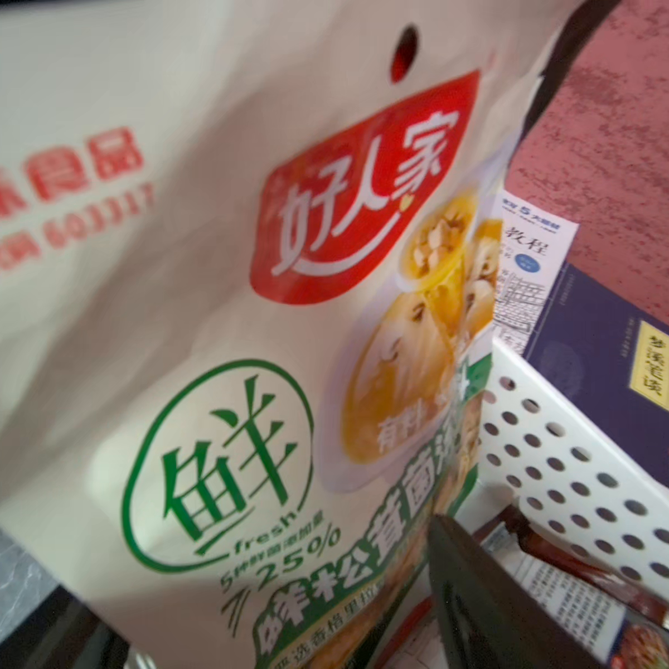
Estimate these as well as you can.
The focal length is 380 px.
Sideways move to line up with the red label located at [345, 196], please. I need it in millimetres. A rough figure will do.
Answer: 11 right
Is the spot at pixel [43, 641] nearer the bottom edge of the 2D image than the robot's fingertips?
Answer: yes
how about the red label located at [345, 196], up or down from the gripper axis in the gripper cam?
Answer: up
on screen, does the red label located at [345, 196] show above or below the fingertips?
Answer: above
